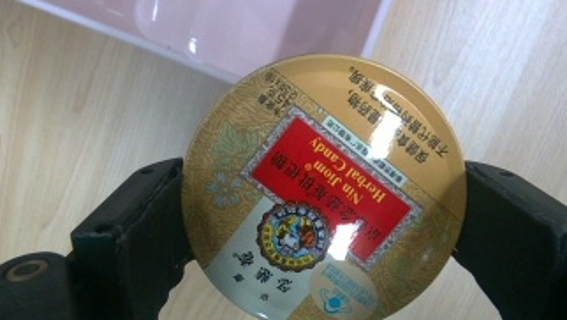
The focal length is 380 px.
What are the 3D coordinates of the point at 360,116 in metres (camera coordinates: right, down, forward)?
(0.017, -0.010, 0.085)

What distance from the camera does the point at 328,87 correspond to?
8.4 cm

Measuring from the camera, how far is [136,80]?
26.4 cm

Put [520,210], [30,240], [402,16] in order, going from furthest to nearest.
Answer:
[30,240], [402,16], [520,210]

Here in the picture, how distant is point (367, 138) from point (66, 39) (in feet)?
0.851

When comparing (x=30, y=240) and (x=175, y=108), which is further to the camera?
(x=30, y=240)

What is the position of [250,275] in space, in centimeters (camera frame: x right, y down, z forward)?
(-0.8, 2.8, 9.2)

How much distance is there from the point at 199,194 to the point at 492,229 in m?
0.066

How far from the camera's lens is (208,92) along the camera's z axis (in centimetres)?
26.0

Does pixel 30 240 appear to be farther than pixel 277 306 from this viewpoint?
Yes

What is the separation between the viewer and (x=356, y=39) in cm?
24.6

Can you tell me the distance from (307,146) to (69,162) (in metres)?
0.249

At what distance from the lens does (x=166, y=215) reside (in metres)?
0.084

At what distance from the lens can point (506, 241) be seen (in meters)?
0.078

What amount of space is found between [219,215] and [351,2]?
0.654ft

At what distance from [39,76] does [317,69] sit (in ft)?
0.861

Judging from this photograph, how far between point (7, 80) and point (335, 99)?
0.934ft

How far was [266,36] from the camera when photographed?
0.252 meters

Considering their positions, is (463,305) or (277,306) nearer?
(277,306)

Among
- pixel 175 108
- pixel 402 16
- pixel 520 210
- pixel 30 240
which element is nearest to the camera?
pixel 520 210

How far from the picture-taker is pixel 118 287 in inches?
2.61

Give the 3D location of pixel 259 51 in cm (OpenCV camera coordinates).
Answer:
(-1.6, -7.1, 25.3)

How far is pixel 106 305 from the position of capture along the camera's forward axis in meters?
0.068
